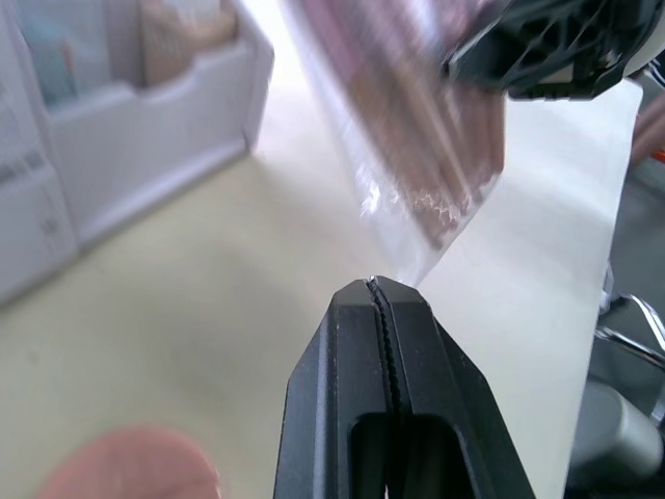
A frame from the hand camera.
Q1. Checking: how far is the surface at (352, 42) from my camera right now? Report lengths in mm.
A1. 120 millimetres

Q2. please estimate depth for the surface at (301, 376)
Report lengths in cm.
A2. 7 centimetres

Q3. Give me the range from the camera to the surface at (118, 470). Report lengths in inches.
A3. 5 inches

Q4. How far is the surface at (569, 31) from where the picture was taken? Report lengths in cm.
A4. 14 centimetres

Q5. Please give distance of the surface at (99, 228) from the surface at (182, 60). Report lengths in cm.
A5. 9 centimetres

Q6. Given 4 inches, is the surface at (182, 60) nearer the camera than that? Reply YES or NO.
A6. NO

